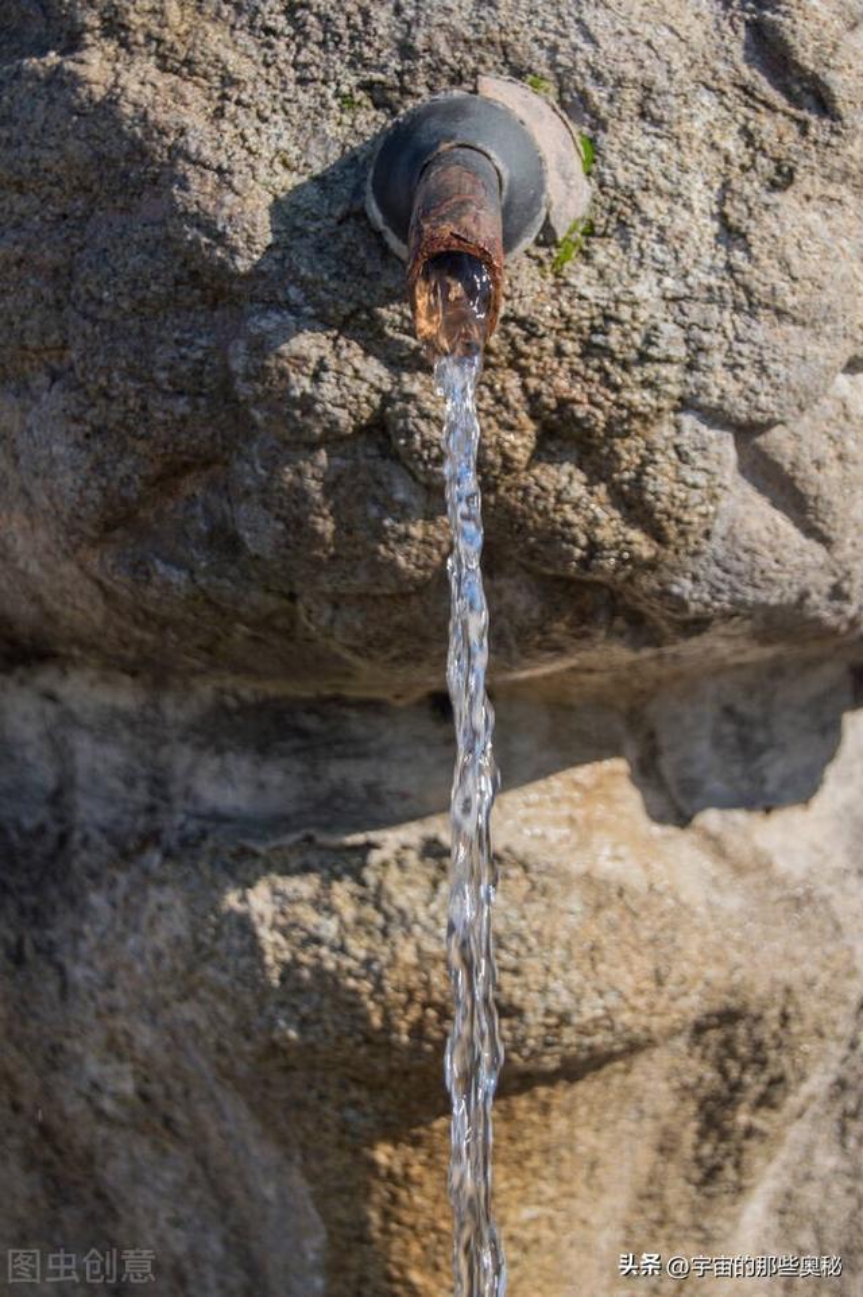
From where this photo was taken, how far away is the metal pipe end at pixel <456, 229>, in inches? Its depth is about 33.3in.
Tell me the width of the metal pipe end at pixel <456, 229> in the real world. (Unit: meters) About 0.027m across.
